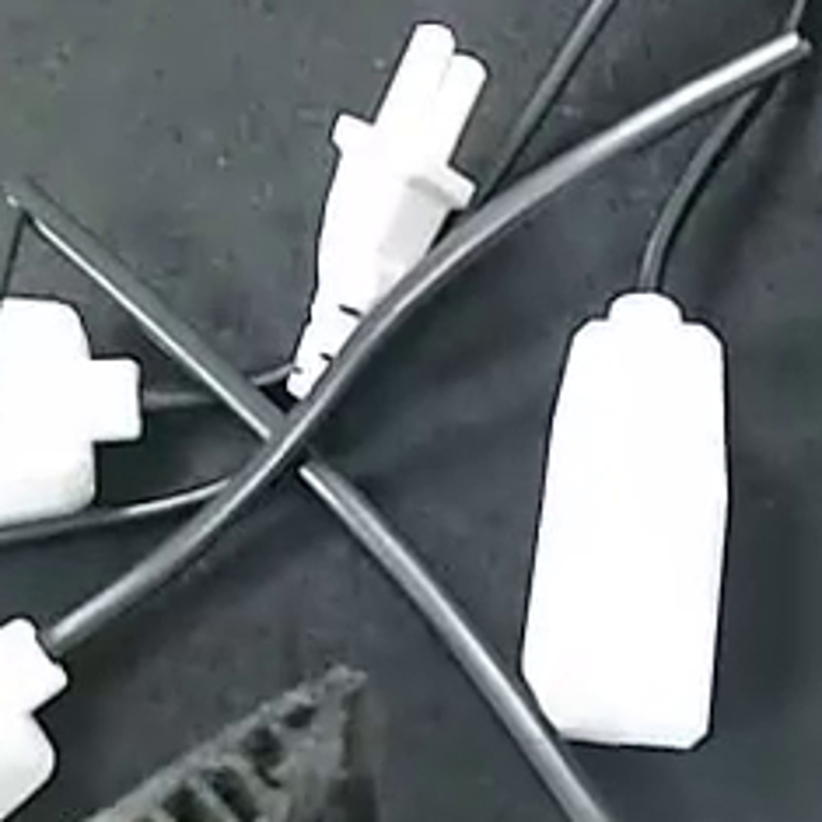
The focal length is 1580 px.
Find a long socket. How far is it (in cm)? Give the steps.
Location: (631, 522)
Opposite edges: (611, 742), (650, 292)
Span in the image = √((650 − 611)² + (742 − 292)²) = 452 px
Actual span ≈ 5.7 cm
Depth = focal length × actual span / span in the image = 1580 × 5.7 / 452 = 19.9 cm
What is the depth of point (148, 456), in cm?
23.1
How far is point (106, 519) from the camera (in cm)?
22.8
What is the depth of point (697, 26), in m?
0.235
